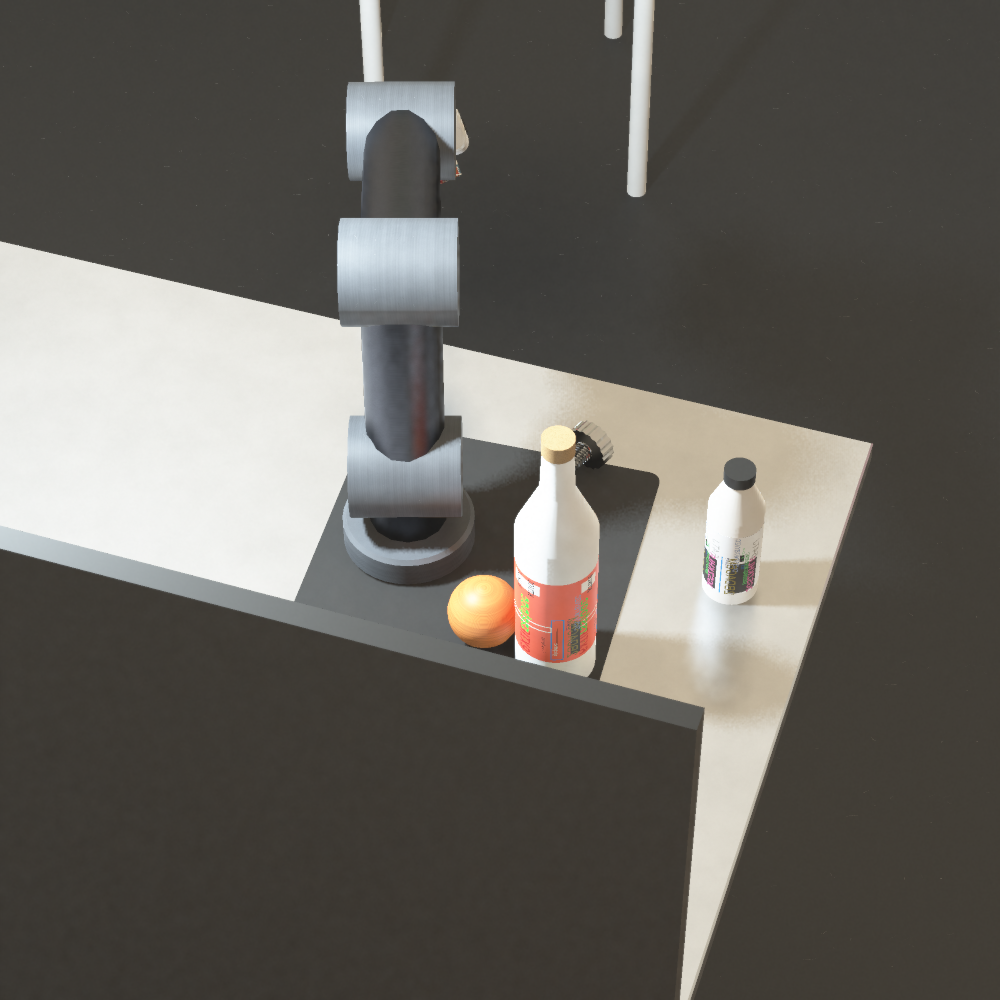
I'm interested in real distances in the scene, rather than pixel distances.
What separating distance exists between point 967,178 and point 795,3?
484mm

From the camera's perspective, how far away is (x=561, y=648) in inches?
92.68

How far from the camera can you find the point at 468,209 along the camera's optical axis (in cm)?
378.3

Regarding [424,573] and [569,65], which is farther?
[569,65]

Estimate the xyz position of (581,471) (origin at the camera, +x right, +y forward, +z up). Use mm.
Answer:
(82, 2586, 29)

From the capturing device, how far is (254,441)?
8.596 ft

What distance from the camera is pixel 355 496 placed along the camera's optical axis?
241.4cm

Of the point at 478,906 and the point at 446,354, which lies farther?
the point at 446,354

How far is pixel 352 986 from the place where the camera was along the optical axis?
83.46 inches

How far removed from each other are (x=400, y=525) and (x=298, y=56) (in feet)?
5.713

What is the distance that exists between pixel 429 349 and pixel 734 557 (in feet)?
1.155

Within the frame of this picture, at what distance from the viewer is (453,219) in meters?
2.314

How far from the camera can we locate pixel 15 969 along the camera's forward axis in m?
2.297

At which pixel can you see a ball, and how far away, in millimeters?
[482,611], 2384 millimeters

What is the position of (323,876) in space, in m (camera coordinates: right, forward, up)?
(-0.138, 2.010, -0.295)

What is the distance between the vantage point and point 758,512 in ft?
7.837

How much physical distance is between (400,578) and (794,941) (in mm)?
761

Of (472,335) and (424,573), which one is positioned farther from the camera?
(472,335)
